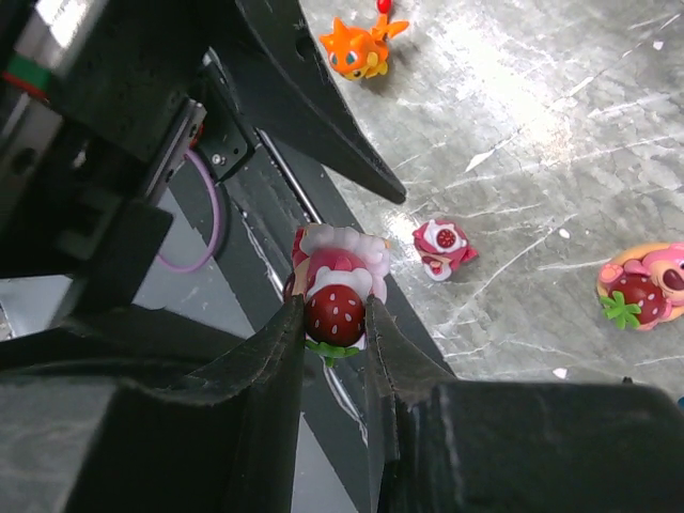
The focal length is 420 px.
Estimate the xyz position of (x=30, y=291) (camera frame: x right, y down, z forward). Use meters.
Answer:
(-0.455, 0.053, 0.593)

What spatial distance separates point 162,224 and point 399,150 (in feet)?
0.83

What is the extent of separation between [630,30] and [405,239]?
22.2 centimetres

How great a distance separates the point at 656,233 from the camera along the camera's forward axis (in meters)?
0.29

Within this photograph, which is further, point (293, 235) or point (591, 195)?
point (293, 235)

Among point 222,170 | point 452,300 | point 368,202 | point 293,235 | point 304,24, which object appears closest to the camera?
point 304,24

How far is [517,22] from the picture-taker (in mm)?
326

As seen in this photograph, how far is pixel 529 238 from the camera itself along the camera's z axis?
32.6 cm

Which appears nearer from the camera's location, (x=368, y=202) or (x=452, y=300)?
(x=452, y=300)

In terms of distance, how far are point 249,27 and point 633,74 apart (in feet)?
1.00

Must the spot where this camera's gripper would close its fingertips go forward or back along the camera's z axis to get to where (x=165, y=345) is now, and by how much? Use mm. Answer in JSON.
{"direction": "back", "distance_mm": 27}

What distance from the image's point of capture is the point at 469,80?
0.34m

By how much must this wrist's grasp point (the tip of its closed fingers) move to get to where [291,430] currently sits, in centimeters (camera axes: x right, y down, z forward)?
(-1.1, 3.0, -3.5)

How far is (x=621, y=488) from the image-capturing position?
29 millimetres

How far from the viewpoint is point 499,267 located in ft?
1.10

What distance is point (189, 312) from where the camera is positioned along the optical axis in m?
0.47

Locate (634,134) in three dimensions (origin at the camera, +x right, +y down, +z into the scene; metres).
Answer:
(0.202, -0.085, 0.296)

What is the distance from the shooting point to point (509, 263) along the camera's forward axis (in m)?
0.33

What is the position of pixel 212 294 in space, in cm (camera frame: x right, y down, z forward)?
(-14.9, 4.4, 45.5)

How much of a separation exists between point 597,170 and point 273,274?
295 mm

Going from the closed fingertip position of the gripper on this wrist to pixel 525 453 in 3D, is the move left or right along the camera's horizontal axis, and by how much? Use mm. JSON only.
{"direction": "right", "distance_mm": 18}

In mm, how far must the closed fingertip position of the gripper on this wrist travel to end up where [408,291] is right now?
227

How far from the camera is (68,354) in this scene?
95 millimetres

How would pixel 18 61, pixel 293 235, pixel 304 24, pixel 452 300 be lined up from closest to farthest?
pixel 18 61
pixel 304 24
pixel 452 300
pixel 293 235

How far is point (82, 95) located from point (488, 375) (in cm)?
33.4

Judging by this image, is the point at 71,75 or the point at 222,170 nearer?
the point at 71,75

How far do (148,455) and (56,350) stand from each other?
0.07 meters
